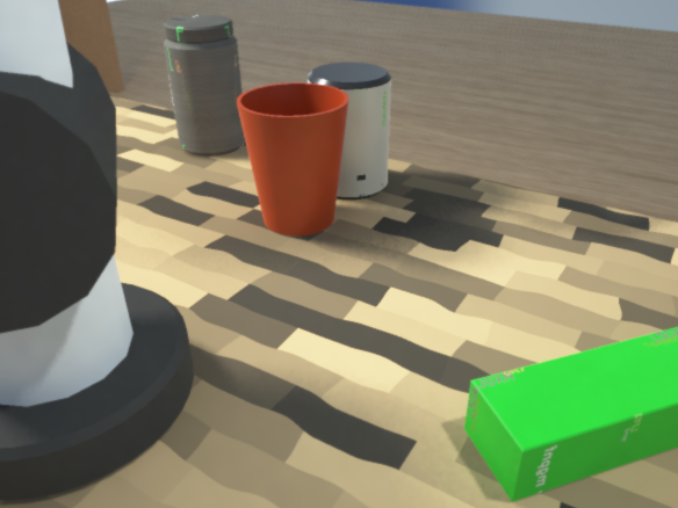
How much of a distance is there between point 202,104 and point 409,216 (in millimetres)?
248

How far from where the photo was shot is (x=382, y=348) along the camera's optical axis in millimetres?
380

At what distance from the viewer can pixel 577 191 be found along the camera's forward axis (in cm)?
194.5

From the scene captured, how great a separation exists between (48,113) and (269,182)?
0.26 metres

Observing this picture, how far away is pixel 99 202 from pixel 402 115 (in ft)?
8.06

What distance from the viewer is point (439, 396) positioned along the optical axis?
1.131 feet

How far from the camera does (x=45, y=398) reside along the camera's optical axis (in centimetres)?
29.6

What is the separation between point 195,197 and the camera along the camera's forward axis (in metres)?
0.56

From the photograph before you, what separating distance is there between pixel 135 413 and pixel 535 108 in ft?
8.74

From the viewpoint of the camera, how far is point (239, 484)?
11.69 inches

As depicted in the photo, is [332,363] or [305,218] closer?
[332,363]

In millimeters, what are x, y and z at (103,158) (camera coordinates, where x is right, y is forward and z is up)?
(-95, 243, 39)

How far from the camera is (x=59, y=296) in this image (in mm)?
252

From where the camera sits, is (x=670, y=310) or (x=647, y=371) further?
(x=670, y=310)

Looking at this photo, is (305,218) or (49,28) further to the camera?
(305,218)

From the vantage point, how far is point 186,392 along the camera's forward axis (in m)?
0.34

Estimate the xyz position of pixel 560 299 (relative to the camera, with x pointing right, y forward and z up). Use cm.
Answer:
(15.7, 42.2, -3.2)
